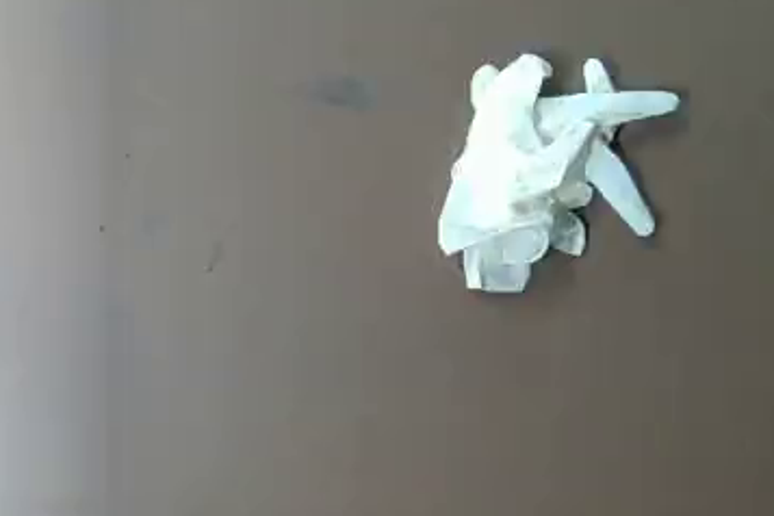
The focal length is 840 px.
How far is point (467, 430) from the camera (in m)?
0.610
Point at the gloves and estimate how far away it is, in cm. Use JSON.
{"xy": [534, 176], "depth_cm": 55.6}
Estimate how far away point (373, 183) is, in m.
0.597
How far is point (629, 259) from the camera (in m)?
0.591
